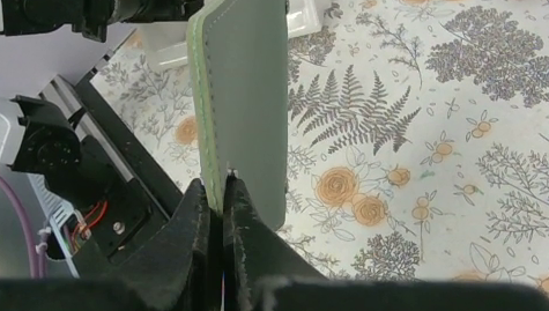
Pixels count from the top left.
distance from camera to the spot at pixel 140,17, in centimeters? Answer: 53.9 centimetres
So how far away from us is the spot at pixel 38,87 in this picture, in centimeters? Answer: 81.4 centimetres
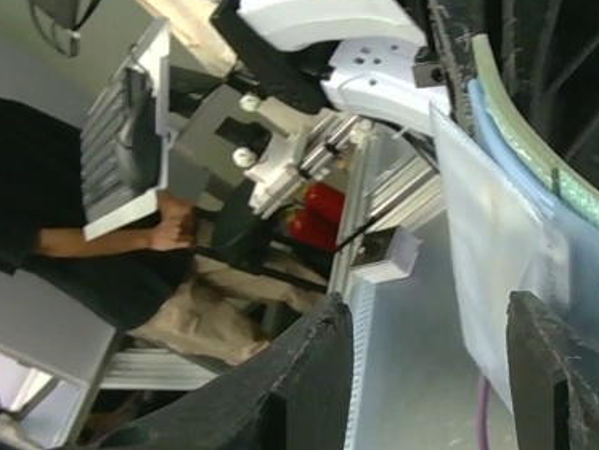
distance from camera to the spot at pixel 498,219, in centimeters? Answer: 15.1 centimetres
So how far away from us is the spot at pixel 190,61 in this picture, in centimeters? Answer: 84.3 centimetres
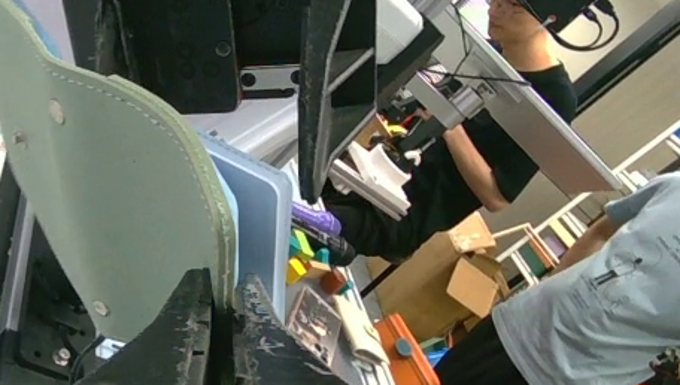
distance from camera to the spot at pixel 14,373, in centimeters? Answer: 45.5 centimetres
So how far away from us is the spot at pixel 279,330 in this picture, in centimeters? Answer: 10.4 centimetres
